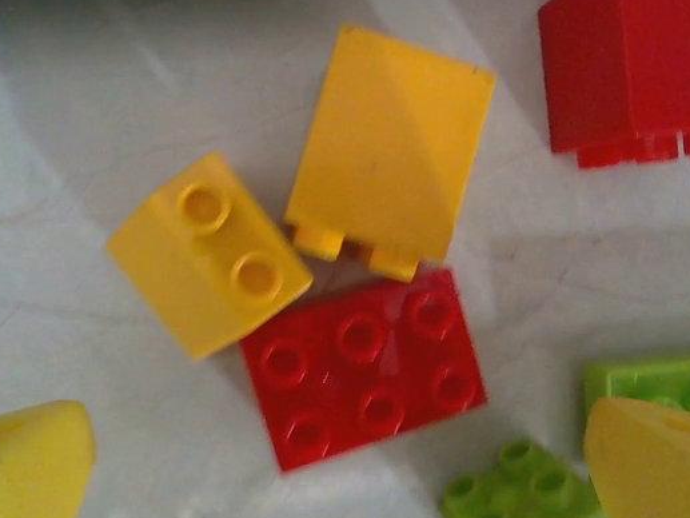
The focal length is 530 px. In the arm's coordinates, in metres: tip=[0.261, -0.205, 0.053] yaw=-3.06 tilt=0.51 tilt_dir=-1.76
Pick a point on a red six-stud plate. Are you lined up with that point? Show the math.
Red six-stud plate: at (362, 369)
Spot straight below the gripper: (326, 403)
Gap right in the picture ≈ 0.008 m
Gap up in the picture ≈ 0.006 m
Picture right, in the arm's axes = (cos(yaw), sin(yaw)) = (cos(-3.06), sin(-3.06)) = (-0.997, -0.082)
Picture up, in the arm's axes = (-sin(yaw), cos(yaw)) = (0.082, -0.997)
Move = gap right × picture right + gap up × picture up = 0.008 × (-0.997, -0.082) + 0.006 × (0.082, -0.997) = (-0.007, -0.007) m
Target = tip + move = (0.261, -0.205) + (-0.007, -0.007) = (0.254, -0.212) m
Distance to move = √((-0.007)² + (-0.007)²) = 0.010 m
Lined up (within 0.02 m)? 0.010 < 0.02, so yes
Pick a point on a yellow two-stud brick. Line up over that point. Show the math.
Yellow two-stud brick: at (210, 255)
Spot straight below the gripper: (326, 403)
Gap right in the picture ≈ -0.023 m
Gap up in the picture ≈ 0.031 m
Picture right, in the arm's axes = (cos(yaw), sin(yaw)) = (cos(-3.06), sin(-3.06)) = (-0.997, -0.082)
Picture up, in the arm's axes = (-sin(yaw), cos(yaw)) = (0.082, -0.997)
Move = gap right × picture right + gap up × picture up = -0.023 × (-0.997, -0.082) + 0.031 × (0.082, -0.997) = (0.025, -0.029) m
Target = tip + move = (0.261, -0.205) + (0.025, -0.029) = (0.286, -0.234) m
Distance to move = √(0.025² + (-0.029)²) = 0.038 m
Lined up to begin with (within 0.02 m)? 0.038 ≥ 0.02, so no
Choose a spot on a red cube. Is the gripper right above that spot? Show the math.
Red cube: at (655, 48)
Spot straight below the gripper: (326, 403)
Gap right in the picture ≈ 0.065 m
Gap up in the picture ≈ 0.072 m
Picture right, in the arm's axes = (cos(yaw), sin(yaw)) = (cos(-3.06), sin(-3.06)) = (-0.997, -0.082)
Picture up, in the arm's axes = (-sin(yaw), cos(yaw)) = (0.082, -0.997)
Move = gap right × picture right + gap up × picture up = 0.065 × (-0.997, -0.082) + 0.072 × (0.082, -0.997) = (-0.059, -0.077) m
Target = tip + move = (0.261, -0.205) + (-0.059, -0.077) = (0.202, -0.282) m
Distance to move = √((-0.059)² + (-0.077)²) = 0.097 m
Lined up (within 0.02 m)? 0.097 ≥ 0.02, so no
